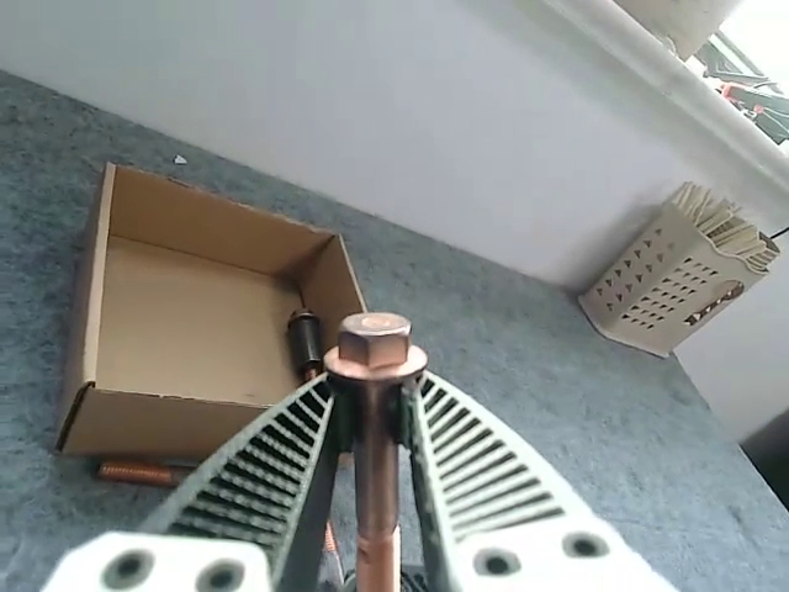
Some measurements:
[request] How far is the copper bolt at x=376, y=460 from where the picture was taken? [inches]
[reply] About 4.5 in.
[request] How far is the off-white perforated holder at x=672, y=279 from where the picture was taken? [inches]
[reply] About 24.0 in.
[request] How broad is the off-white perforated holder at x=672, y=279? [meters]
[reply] 0.154 m wide.
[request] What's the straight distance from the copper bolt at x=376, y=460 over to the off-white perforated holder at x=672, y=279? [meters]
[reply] 0.585 m
